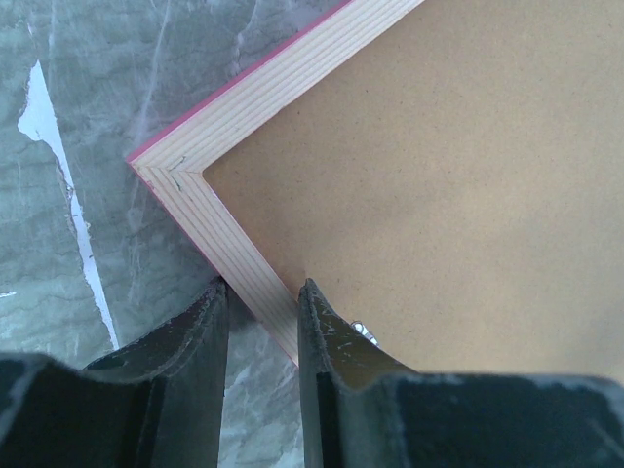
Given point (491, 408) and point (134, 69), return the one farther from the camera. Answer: Point (134, 69).
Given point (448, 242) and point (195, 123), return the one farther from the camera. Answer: Point (448, 242).
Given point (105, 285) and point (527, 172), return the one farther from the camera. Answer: Point (527, 172).
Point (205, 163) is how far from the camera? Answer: 136mm.
